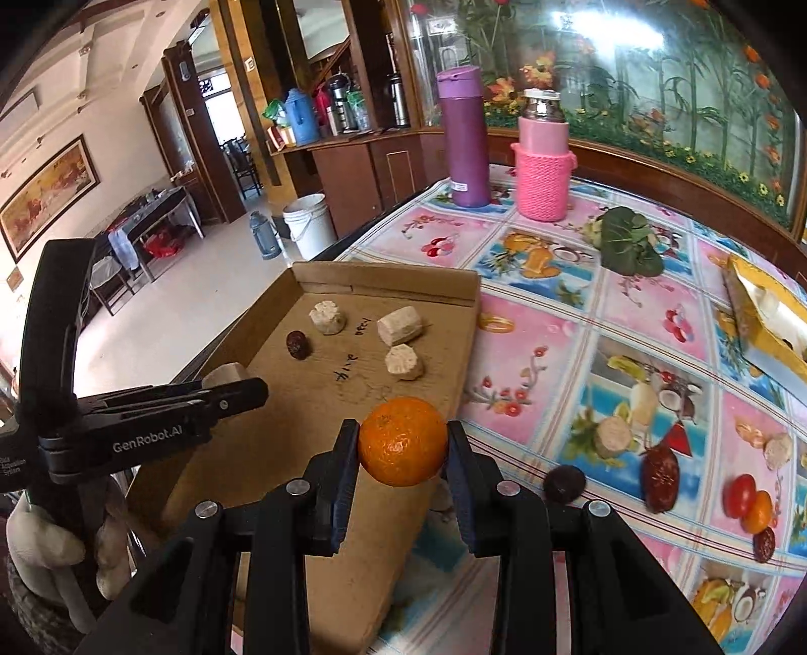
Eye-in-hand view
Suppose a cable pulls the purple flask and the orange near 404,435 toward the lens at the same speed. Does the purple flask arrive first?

no

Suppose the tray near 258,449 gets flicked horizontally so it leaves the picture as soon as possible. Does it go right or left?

left

